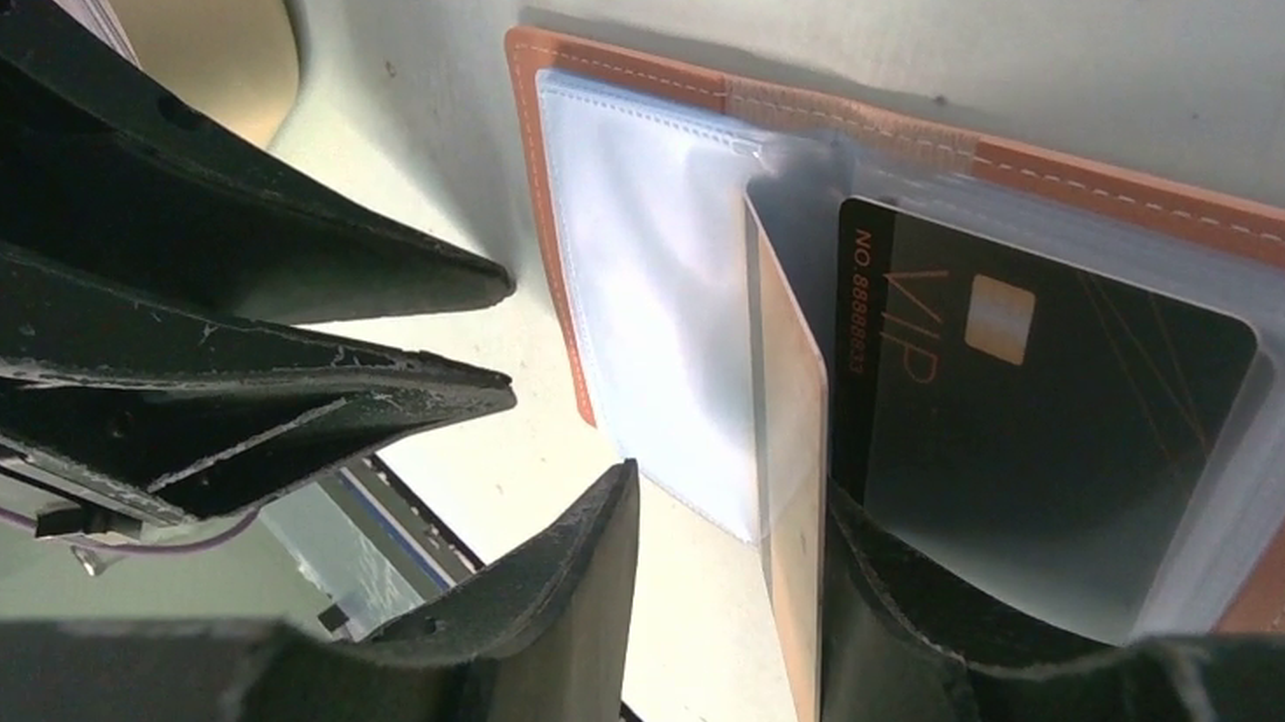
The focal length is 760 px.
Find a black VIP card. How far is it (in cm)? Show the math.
Pixel: (1039, 383)
Edge pixels: (837, 350), (1203, 467)
Apparent size = sqrt((1203 - 837)^2 + (467 - 350)^2) = 384 px
Physical size: about 5.2 cm
Depth = focal length * physical size / apparent size = 760 * 5.2 / 384 = 10.3 cm
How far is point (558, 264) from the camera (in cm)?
18.3
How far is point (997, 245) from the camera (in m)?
0.096
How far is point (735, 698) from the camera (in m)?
0.251
